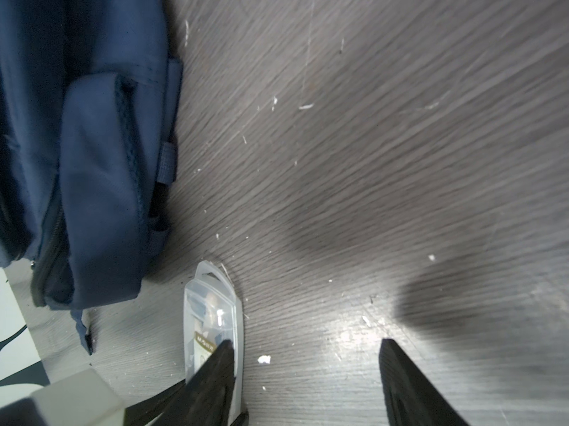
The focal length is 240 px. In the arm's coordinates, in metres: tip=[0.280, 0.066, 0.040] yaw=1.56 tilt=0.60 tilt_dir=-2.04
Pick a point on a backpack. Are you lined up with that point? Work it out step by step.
Backpack: pixel (83, 74)
Going straight down, the gripper lands at: (346, 312)
Offset right in the picture ≈ -0.136 m
Offset up in the picture ≈ 0.110 m
Picture right, in the arm's axes = (cos(yaw), sin(yaw)) = (cos(1.56), sin(1.56)) = (0.011, 1.000)
Picture up, in the arm's axes = (-sin(yaw), cos(yaw)) = (-1.000, 0.011)
Move = offset right × picture right + offset up × picture up = -0.136 × (0.011, 1.000) + 0.110 × (-1.000, 0.011) = (-0.111, -0.135) m
New position = tip + move = (0.280, 0.066) + (-0.111, -0.135) = (0.169, -0.069) m
Distance to move = √((-0.111)² + (-0.135)²) = 0.175 m
Lined up (within 0.02 m)? 0.175 ≥ 0.02, so no
